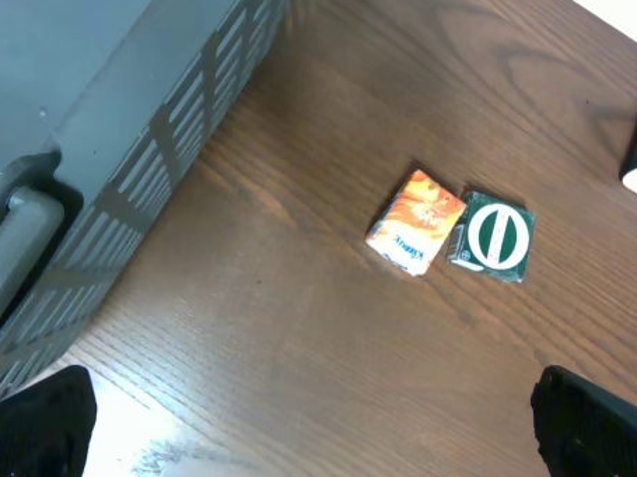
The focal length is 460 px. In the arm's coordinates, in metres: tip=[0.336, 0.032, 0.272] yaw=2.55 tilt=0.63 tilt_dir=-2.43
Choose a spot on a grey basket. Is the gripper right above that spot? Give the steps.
Grey basket: pixel (171, 63)
Going straight down, the gripper lands at: (242, 326)
Offset right in the picture ≈ -0.041 m
Offset up in the picture ≈ 0.112 m
Picture right, in the arm's axes = (cos(yaw), sin(yaw)) = (cos(2.55), sin(2.55)) = (-0.830, 0.558)
Picture up, in the arm's axes = (-sin(yaw), cos(yaw)) = (-0.558, -0.830)
Move = offset right * picture right + offset up * picture up = -0.041 * (-0.830, 0.558) + 0.112 * (-0.558, -0.830) = (-0.028, -0.116) m
New position = tip + move = (0.336, 0.032) + (-0.028, -0.116) = (0.308, -0.084) m
Length of the move = sqrt((-0.028)^2 + (-0.116)^2) = 0.119 m
Lined up (within 0.02 m)? 0.119 >= 0.02, so no
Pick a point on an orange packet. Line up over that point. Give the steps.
Orange packet: pixel (416, 223)
Going straight down, the gripper lands at: (242, 326)
Offset right in the picture ≈ 0.137 m
Offset up in the picture ≈ 0.083 m
Picture right, in the arm's axes = (cos(yaw), sin(yaw)) = (cos(2.55), sin(2.55)) = (-0.830, 0.558)
Picture up, in the arm's axes = (-sin(yaw), cos(yaw)) = (-0.558, -0.830)
Move = offset right * picture right + offset up * picture up = 0.137 * (-0.830, 0.558) + 0.083 * (-0.558, -0.830) = (-0.160, 0.008) m
New position = tip + move = (0.336, 0.032) + (-0.160, 0.008) = (0.176, 0.040) m
Length of the move = sqrt((-0.160)^2 + 0.008^2) = 0.160 m
Lined up already (within 0.02 m)? 0.160 >= 0.02, so no
